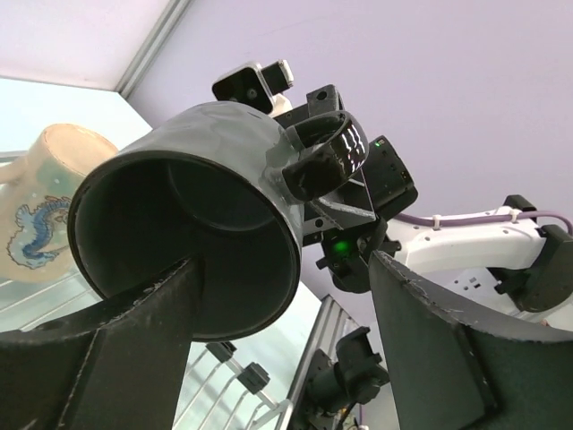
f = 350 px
Need depth of point <446, 183> from the camera. (in centimeters)
75.0
Need depth of point <340, 288> from the camera. (in centimeters)
37.0
Need depth of point <137, 90> from the camera. (in centimeters)
87.6
Need depth of point <324, 271> from the camera. (in centimeters)
86.1
Need depth of point <428, 142> from the camera. (in centimeters)
74.0
Need depth of point <62, 55> from the camera. (in centimeters)
66.4
